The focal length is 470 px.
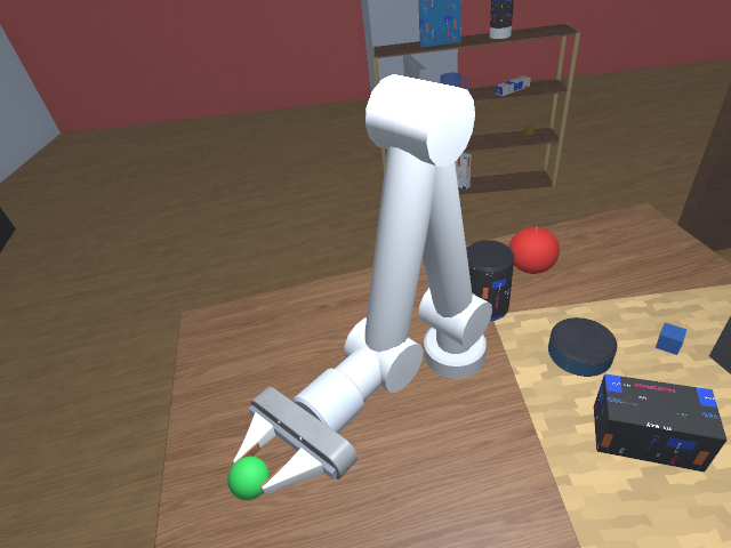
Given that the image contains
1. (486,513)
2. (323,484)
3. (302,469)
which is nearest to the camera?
(302,469)

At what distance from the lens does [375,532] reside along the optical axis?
0.52 m

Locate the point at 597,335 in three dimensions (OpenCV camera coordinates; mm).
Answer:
(321, 84, 652)

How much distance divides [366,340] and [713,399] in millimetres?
391

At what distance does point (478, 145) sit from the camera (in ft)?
7.42

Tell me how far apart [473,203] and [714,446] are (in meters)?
1.90

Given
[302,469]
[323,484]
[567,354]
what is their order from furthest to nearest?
[567,354] > [323,484] > [302,469]

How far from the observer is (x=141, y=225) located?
2.53 metres

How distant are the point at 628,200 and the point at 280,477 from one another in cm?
223.7

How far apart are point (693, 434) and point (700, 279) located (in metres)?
0.36

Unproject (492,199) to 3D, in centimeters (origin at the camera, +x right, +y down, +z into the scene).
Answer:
(62.8, -36.9, 232.8)

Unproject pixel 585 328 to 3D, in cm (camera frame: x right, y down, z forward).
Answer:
(30.9, 7.6, 66.4)

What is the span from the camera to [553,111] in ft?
7.41

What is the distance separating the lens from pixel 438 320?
622 millimetres

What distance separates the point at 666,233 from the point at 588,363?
0.39 metres

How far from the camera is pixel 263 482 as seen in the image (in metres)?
0.45

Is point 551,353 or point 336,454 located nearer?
point 336,454

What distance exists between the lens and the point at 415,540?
51.3 centimetres

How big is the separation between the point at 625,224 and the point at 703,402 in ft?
1.48

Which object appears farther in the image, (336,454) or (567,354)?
(567,354)

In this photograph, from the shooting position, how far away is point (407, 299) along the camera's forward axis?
1.685ft

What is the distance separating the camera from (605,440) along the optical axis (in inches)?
21.40
